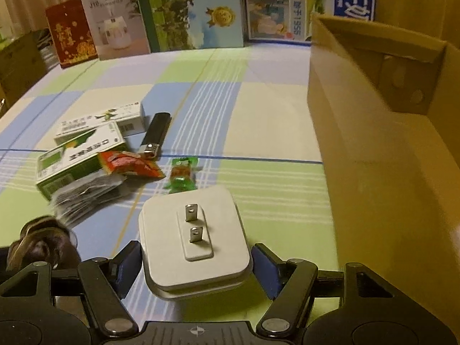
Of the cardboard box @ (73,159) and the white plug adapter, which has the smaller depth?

the white plug adapter

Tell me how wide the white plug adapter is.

about 5.1 centimeters

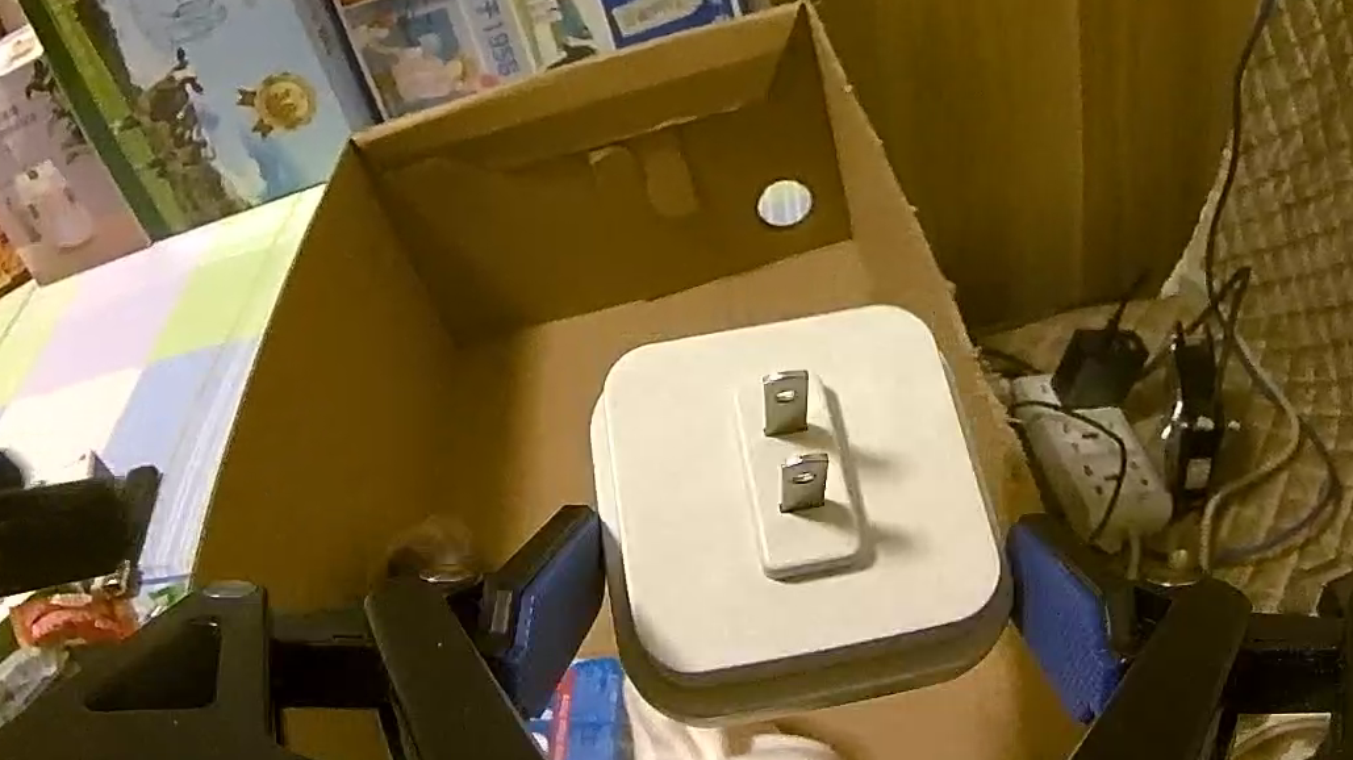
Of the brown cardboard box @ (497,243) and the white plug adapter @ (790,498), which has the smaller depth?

the white plug adapter

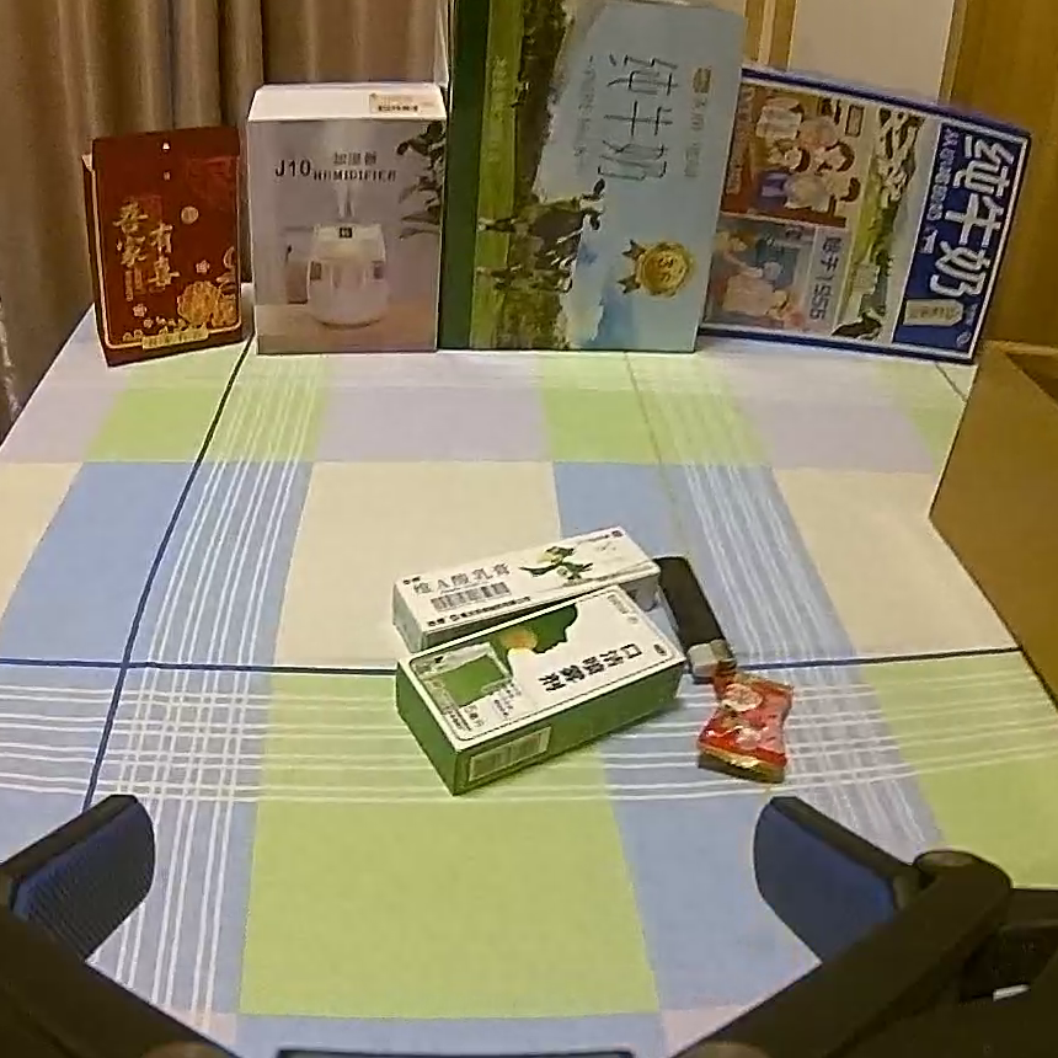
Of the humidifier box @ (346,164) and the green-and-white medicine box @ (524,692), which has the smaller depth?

the green-and-white medicine box

